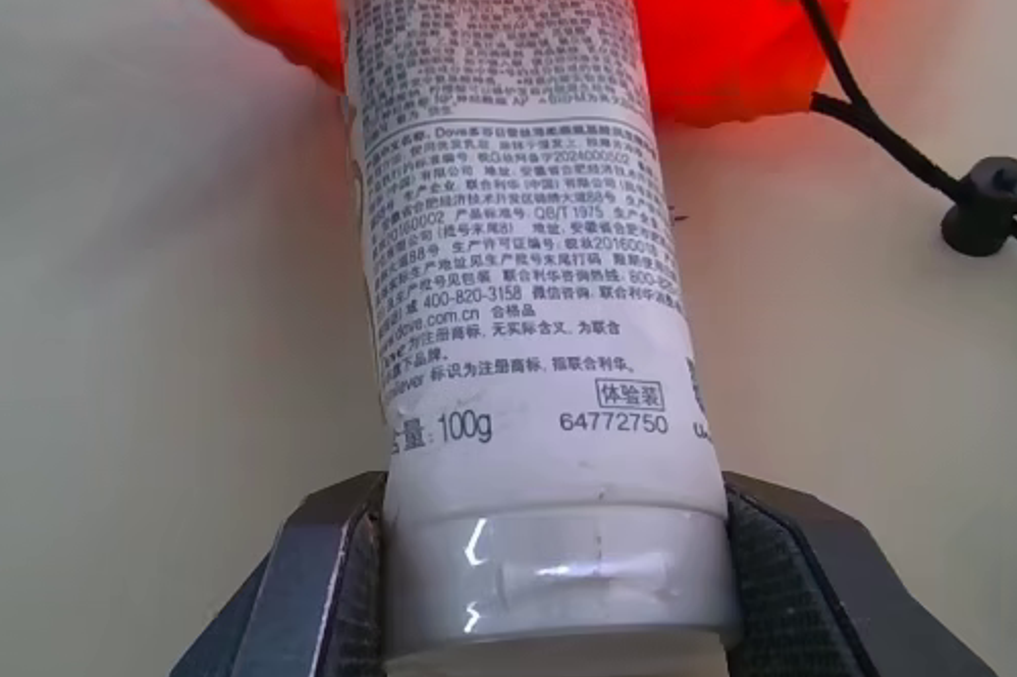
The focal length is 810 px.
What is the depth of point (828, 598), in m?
0.07
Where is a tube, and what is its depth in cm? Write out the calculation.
Location: (510, 272)
Endpoints: (371, 328), (682, 306)
Span in pixels = sqrt((682 - 371)^2 + (328 - 306)^2) = 312 px
Actual span ≈ 3.6 cm
Distance from the camera = focal length * actual span / span in pixels = 810 * 3.6 / 312 = 9.3 cm
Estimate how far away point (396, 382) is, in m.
0.09
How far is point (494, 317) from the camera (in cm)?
8.5
